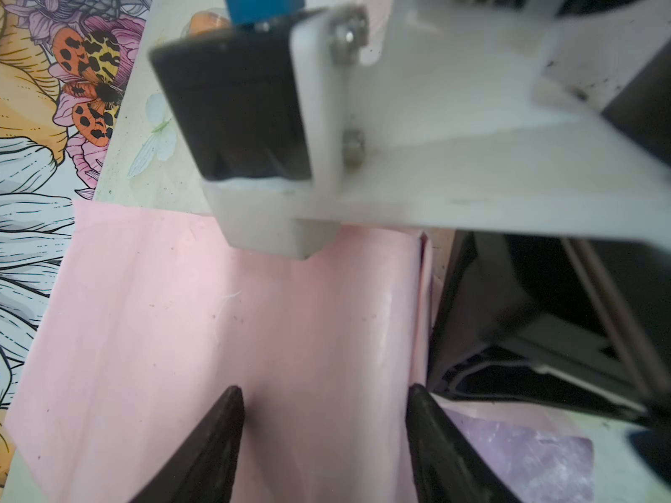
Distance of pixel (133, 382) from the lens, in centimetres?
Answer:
12.4 cm
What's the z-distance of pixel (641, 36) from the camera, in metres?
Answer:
0.134 m
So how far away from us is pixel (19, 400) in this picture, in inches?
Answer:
6.1 in
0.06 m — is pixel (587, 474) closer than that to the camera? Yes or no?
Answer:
no
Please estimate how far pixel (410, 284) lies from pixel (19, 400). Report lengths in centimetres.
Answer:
22.3 cm
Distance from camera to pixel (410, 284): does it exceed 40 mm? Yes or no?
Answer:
yes
